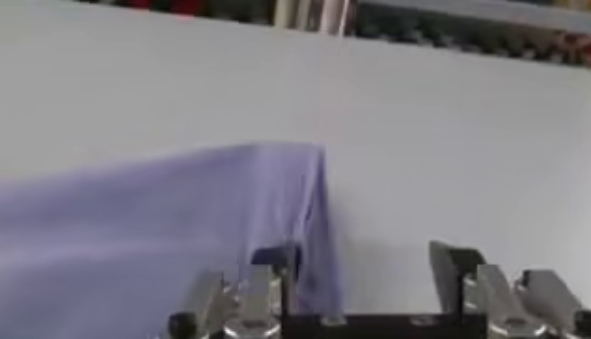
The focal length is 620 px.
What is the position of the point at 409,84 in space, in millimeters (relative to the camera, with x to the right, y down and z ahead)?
(96, -72, 512)

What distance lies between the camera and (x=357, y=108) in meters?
0.454

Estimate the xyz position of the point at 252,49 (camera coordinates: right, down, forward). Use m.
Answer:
(-0.036, -0.102, 0.515)

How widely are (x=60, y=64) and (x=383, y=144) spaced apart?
22.9 cm

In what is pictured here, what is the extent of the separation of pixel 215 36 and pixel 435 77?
0.197 meters

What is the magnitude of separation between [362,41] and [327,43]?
44mm

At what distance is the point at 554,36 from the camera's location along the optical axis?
1.446m

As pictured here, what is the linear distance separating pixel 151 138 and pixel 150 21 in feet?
0.646

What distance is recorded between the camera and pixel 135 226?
29.6 centimetres

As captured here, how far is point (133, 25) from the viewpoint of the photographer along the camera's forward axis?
1.683 ft

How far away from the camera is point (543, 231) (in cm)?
35.8

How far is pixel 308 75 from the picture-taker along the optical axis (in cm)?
49.1

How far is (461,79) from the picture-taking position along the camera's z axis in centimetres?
54.8

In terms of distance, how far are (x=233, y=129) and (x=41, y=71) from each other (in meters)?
0.138

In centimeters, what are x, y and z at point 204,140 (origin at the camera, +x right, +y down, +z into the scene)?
(-5.5, -1.8, 37.7)

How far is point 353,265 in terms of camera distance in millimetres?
303

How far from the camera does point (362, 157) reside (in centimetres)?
39.6

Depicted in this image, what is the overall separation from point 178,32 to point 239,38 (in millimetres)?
52
